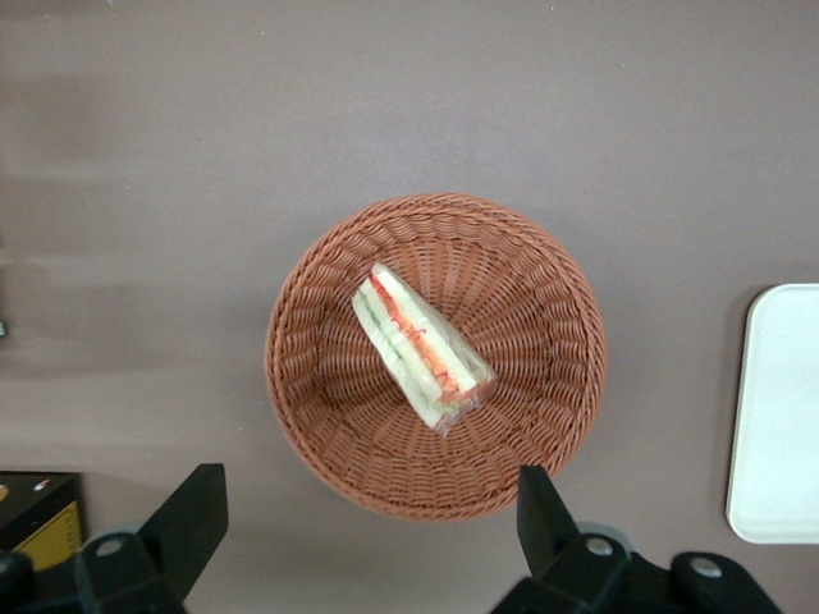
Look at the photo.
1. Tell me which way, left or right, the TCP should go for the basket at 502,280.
For the basket at 502,280, it's right.
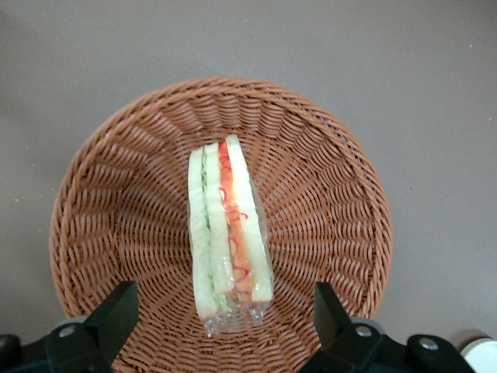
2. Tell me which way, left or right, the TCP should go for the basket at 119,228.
For the basket at 119,228, it's left.
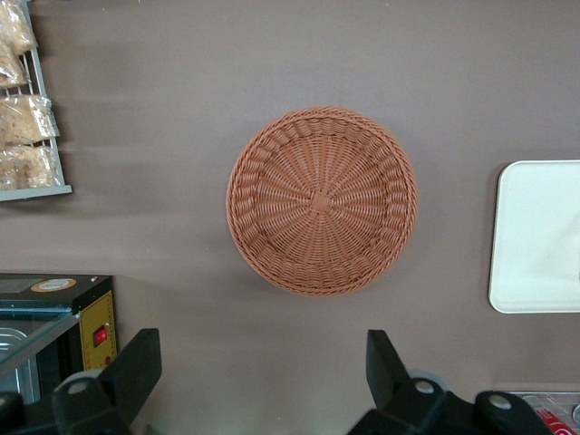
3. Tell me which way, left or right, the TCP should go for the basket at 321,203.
For the basket at 321,203, it's right.
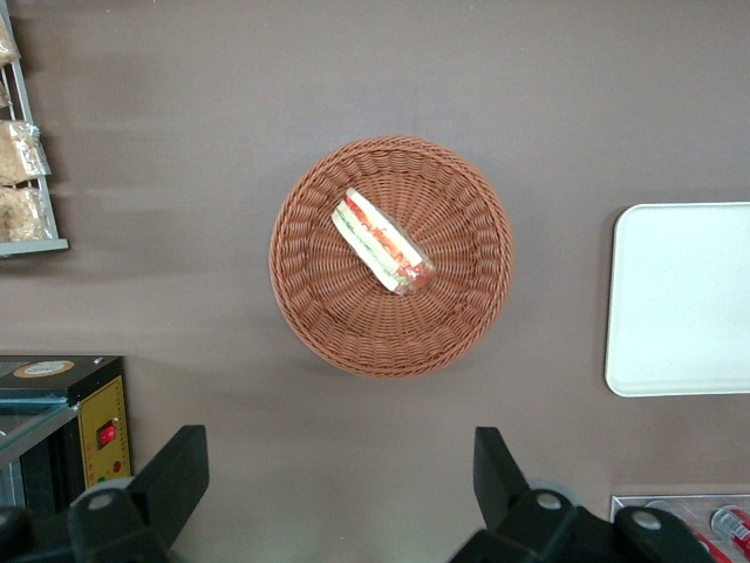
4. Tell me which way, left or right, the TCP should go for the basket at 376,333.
For the basket at 376,333, it's right.
